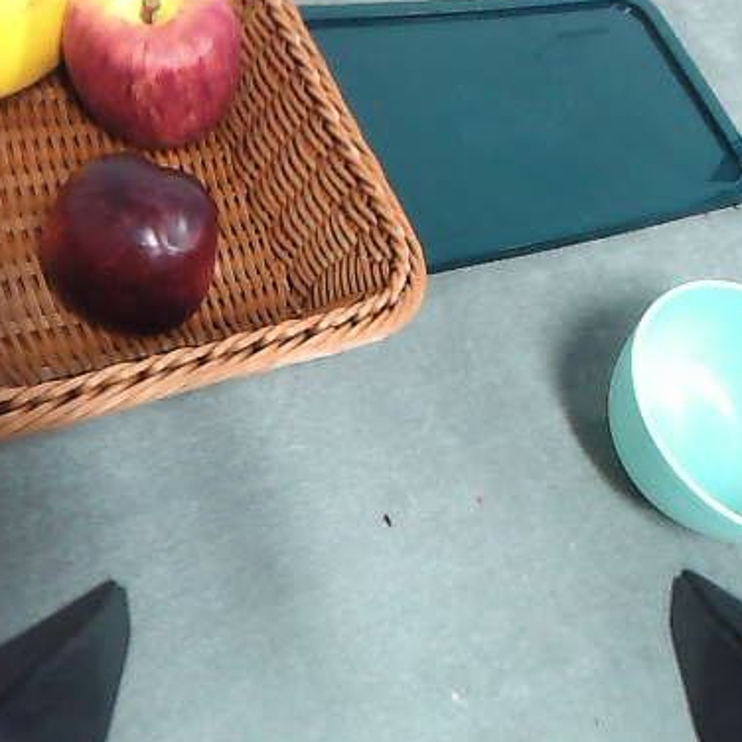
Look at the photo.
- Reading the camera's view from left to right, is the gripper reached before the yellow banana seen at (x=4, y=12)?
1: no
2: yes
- 1
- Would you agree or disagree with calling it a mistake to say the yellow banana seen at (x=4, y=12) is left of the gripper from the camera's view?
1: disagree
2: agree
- 1
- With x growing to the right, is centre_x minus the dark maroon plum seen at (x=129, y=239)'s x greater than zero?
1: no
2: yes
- 2
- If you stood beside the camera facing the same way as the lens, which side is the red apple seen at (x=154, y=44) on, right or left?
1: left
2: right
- 1
